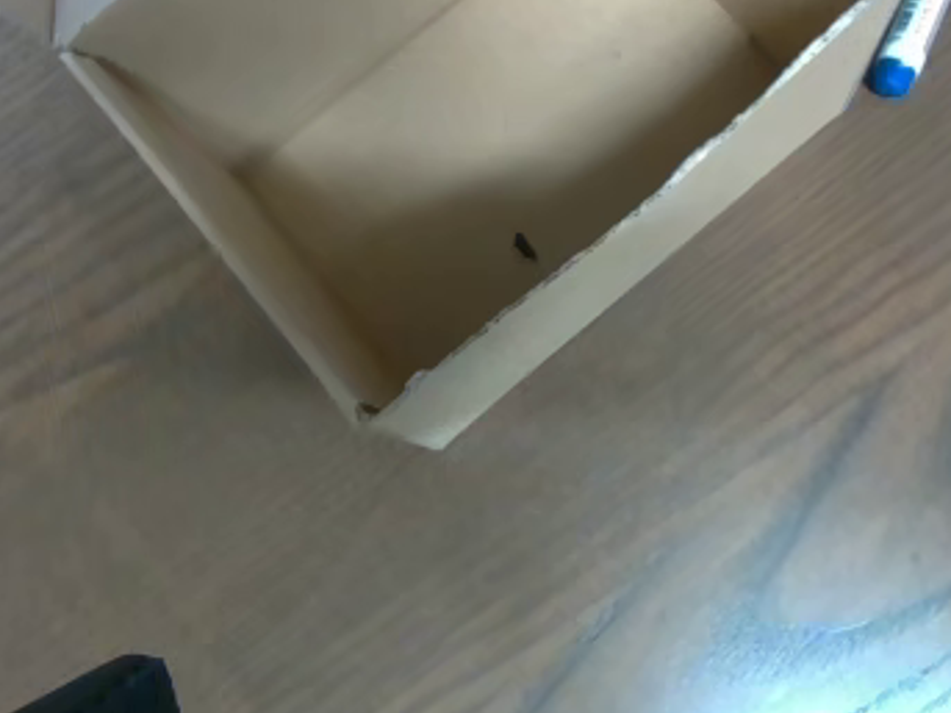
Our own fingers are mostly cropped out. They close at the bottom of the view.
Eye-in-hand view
the blue-capped white marker at [919, 18] forward offset from the fingertips along the tool axis: 272 millimetres
the blue-capped white marker at [919, 18] sideways correction: 119 millimetres right
